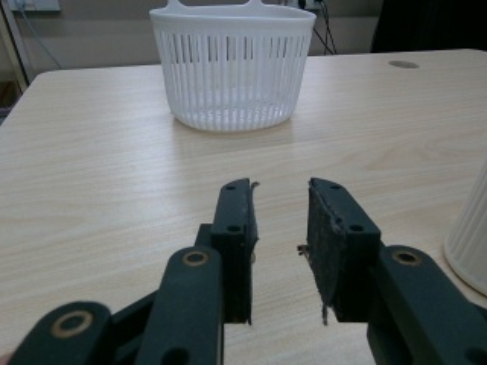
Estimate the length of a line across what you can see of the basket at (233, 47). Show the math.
Actual size ≈ 12.3 cm
Opposite edges: (162, 65), (303, 65)
Size in pixels = 303 − 162 = 141 px
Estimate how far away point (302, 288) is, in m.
0.161
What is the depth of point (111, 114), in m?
0.328
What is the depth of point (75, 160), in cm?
25.0
